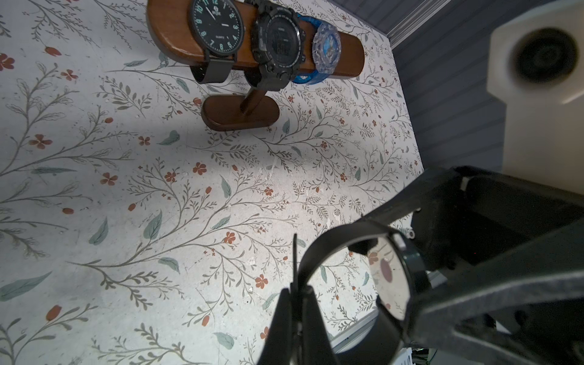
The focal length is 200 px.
The actual distance between the spot at pixel <448, 91> and the spot at pixel <436, 120> is close to 8.2cm.
The actual distance between the spot at pixel <146, 314> and the spot at pixel <133, 30> is close to 32.2cm.
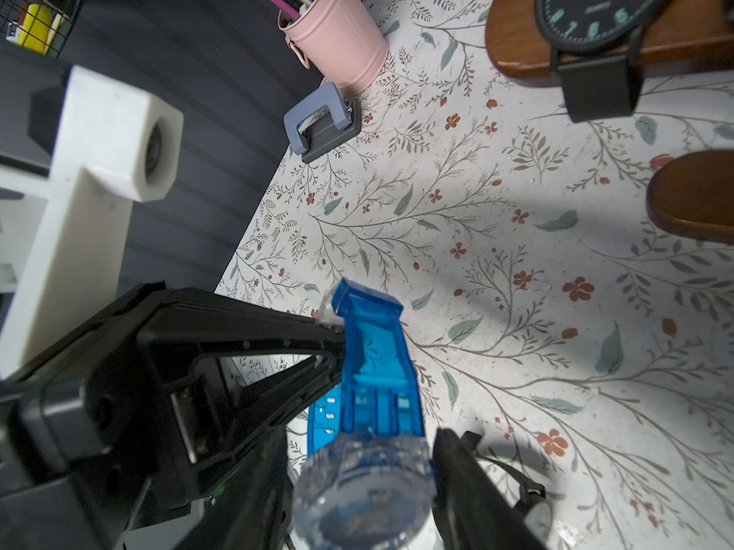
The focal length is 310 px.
The actual distance between the spot at pixel <112, 274> and the spot at pixel <148, 325> is close to 2.9cm.
The actual distance between the spot at pixel <322, 216> and the spot at pixel <115, 341> is close to 33.4cm.
